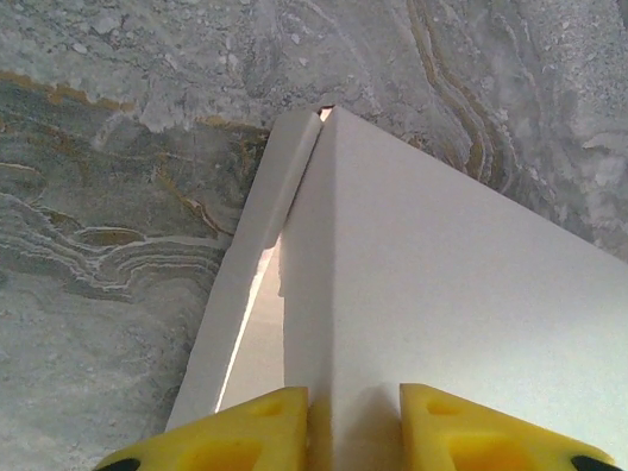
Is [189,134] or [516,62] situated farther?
[516,62]

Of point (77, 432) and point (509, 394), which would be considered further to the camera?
point (77, 432)

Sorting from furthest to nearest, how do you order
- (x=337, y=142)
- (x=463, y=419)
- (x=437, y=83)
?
(x=437, y=83), (x=337, y=142), (x=463, y=419)

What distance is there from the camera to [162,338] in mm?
147

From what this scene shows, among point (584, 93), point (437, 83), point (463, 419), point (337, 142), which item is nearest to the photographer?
point (463, 419)

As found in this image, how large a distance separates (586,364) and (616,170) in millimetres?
128

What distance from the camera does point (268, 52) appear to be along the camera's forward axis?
0.140m

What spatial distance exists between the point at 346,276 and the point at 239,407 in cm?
3.5

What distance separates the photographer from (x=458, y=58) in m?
0.169

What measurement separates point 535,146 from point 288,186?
12.8 cm

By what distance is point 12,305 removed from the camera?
0.420 feet

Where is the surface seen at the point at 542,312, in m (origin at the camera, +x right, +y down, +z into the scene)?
(0.070, 0.024, 0.138)

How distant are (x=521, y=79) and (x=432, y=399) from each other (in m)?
0.153

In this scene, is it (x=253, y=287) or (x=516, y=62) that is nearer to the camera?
(x=253, y=287)

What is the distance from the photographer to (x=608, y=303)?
168 mm

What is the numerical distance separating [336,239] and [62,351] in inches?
3.51

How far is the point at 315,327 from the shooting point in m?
0.100

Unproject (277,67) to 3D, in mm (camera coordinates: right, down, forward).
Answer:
(-11, -51, 142)

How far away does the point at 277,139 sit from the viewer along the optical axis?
0.138m

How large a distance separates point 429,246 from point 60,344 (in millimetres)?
106

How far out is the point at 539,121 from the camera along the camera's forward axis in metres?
0.194

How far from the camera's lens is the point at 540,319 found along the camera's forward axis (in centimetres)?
13.6

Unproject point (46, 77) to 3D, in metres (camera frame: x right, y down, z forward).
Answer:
(-0.066, -0.039, 0.119)
